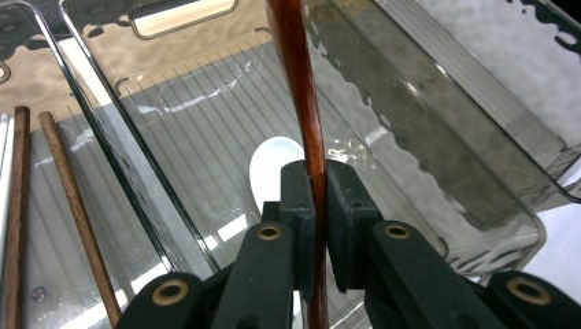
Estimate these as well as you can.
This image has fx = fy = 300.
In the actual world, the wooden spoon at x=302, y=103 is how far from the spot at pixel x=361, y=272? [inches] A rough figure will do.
2
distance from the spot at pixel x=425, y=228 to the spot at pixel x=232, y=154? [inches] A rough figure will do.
6
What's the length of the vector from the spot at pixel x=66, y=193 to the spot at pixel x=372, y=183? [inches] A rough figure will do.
8
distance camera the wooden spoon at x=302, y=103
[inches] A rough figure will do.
3
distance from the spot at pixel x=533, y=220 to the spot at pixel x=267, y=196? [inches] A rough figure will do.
6
